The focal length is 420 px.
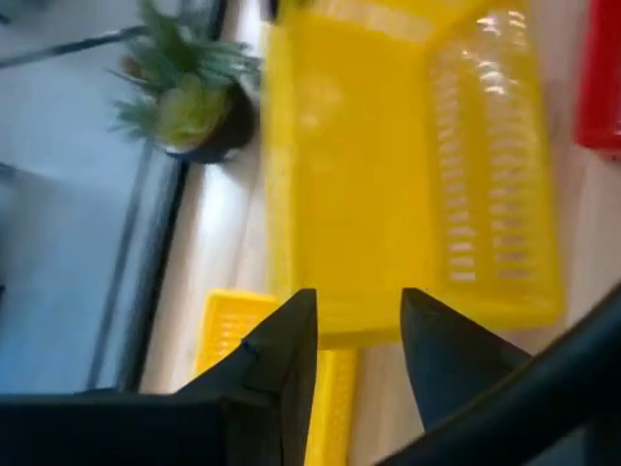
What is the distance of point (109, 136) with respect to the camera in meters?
2.283

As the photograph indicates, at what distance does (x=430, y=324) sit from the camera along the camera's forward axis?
84mm

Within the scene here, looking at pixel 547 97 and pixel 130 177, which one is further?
pixel 130 177

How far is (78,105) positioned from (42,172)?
1.499 feet

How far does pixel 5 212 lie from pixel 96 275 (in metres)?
1.046

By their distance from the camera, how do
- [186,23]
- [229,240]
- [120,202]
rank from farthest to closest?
[120,202] → [229,240] → [186,23]

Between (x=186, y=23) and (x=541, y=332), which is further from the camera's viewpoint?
(x=186, y=23)

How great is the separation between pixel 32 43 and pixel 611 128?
3.639 meters

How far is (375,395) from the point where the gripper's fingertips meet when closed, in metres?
0.218

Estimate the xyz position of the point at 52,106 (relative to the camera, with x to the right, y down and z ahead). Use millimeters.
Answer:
(-1612, -789, 2665)

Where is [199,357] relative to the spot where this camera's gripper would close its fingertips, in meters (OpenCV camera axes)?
(-0.097, 0.074, 0.209)

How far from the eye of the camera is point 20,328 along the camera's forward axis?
2.269 meters

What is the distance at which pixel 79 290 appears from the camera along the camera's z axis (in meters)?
2.105

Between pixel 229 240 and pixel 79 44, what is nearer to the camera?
pixel 229 240

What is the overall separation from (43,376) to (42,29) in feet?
7.629

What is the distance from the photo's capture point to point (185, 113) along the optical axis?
370mm

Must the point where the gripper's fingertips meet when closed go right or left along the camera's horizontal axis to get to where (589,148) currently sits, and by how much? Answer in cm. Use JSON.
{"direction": "right", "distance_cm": 15.6}

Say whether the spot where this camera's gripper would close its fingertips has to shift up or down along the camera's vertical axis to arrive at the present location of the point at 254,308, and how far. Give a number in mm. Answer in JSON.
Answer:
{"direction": "down", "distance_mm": 37}

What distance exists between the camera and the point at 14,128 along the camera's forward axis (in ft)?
9.300

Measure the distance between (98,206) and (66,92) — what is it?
0.938 m

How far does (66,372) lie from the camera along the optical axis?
79.58 inches

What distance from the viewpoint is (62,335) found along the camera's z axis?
82.37 inches

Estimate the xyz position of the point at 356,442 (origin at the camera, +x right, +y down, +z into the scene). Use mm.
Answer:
(34, 152, 301)

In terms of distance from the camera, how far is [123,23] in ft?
8.056

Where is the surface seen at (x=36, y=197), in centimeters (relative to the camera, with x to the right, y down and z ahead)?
(-160.1, -20.9, 249.7)

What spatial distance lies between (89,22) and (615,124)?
311.2 cm

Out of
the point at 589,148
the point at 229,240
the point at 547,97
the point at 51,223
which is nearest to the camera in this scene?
the point at 589,148
